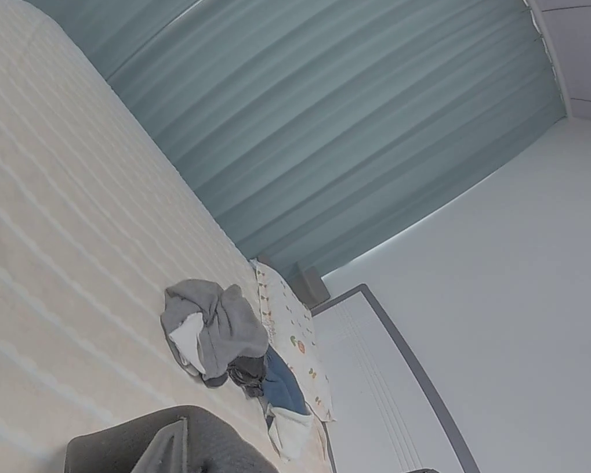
Operator: how far away is the spot at (367, 165) from the camera in this shot
Robot: 1.78 m.
Operator: Along the viewing direction, how far away is the spot at (351, 14)?
Robot: 1.46 m.
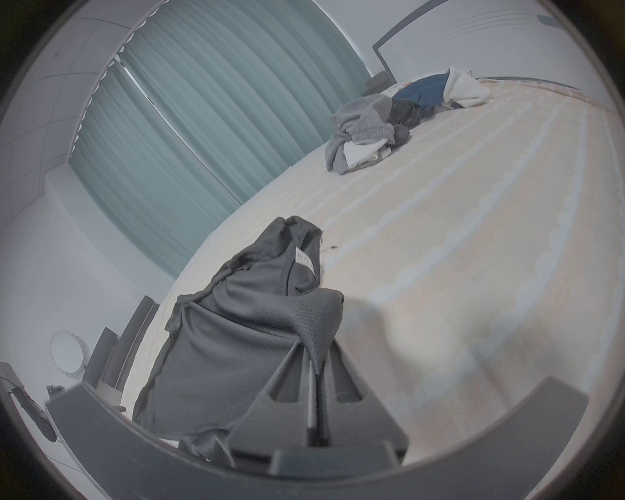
Operator: how far away is the spot at (273, 187) from the camera in this shot
Robot: 0.85 m.
Operator: Along the viewing direction, how far away is the spot at (308, 236)?
Robot: 0.24 m.
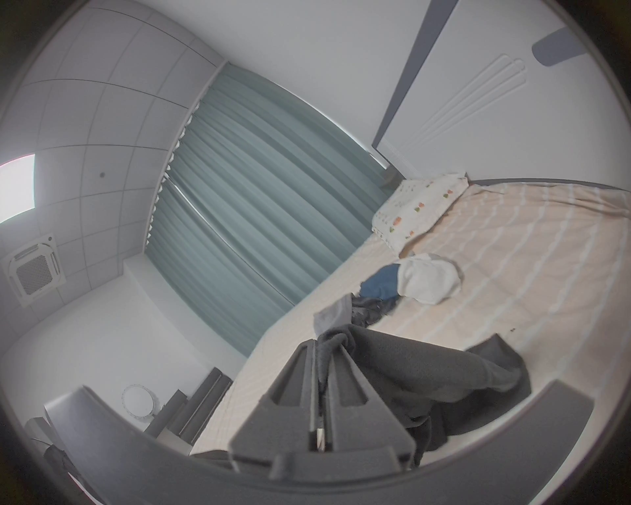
Operator: how far away is the spot at (398, 230) from the camera in this shot
Robot: 0.66 m.
Operator: Along the viewing direction, how far away is the spot at (179, 336)?
Robot: 2.09 m.
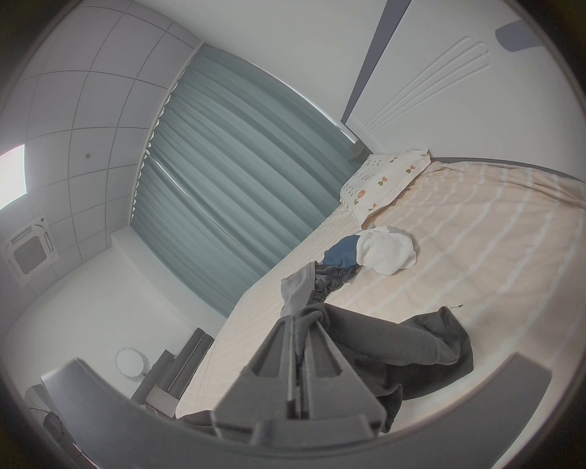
Operator: how far away is the spot at (172, 270) from the camera in this shot
Robot: 2.46 m.
Operator: Along the viewing direction, how far away is the spot at (413, 205)?
Robot: 0.46 m.
